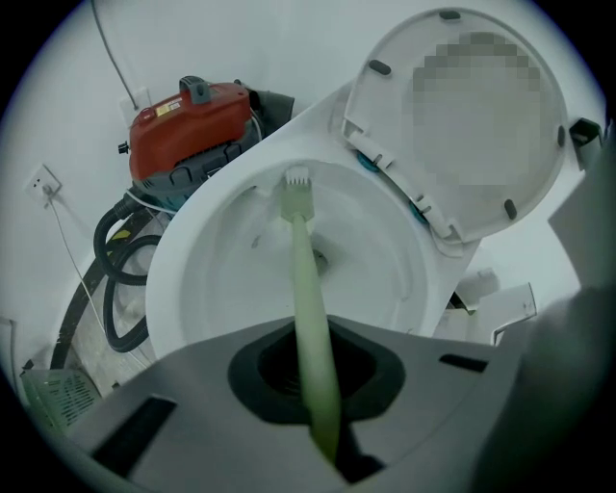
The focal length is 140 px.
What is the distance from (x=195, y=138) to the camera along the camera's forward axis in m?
0.161

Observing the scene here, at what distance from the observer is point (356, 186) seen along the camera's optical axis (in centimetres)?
23.6

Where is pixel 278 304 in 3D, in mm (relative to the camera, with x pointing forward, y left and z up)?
(223, 49, -96)

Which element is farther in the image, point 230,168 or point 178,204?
point 178,204

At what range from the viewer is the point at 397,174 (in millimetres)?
210

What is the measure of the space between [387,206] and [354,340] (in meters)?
0.234

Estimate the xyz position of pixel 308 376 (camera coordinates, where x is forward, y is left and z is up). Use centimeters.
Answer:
(6.6, 0.0, -7.4)

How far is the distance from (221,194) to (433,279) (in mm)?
313

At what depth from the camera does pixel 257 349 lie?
0.202 ft

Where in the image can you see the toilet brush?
(313, 317)

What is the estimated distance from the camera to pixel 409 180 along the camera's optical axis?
0.665ft

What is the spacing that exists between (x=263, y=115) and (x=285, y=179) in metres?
0.280

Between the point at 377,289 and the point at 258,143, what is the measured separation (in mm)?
308

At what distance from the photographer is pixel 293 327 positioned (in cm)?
8.5

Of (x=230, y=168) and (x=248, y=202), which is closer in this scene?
(x=230, y=168)

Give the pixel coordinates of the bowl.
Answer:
(203, 278)

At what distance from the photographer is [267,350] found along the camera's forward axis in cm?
6.3

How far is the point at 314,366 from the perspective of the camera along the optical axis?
0.068 metres

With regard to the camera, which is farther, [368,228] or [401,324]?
[368,228]
